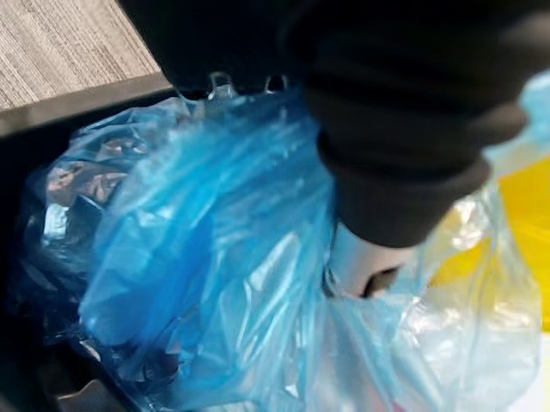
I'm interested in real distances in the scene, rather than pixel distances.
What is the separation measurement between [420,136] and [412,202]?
0.051 ft

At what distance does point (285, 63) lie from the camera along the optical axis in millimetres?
65

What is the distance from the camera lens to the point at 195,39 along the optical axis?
0.048 meters

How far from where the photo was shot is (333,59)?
0.063m

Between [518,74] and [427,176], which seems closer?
[518,74]

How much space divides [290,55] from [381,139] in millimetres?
31

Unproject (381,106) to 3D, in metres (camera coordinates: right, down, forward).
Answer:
(0.023, -0.026, 0.062)

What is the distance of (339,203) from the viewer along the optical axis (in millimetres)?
68

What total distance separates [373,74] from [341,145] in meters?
0.018

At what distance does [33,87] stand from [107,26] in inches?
7.46

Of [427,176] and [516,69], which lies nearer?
[516,69]

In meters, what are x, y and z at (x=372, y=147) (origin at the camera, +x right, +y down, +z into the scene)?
(0.023, -0.018, 0.069)

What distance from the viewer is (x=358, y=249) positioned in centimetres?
7.2

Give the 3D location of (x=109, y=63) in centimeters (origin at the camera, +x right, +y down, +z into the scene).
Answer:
(-33.1, -28.6, 49.3)

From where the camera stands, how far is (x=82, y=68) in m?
0.464

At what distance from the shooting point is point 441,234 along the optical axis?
0.105 m

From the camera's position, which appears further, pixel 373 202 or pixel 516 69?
pixel 373 202

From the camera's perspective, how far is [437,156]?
0.062 m

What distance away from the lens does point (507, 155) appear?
96 millimetres

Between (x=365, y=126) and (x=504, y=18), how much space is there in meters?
0.039
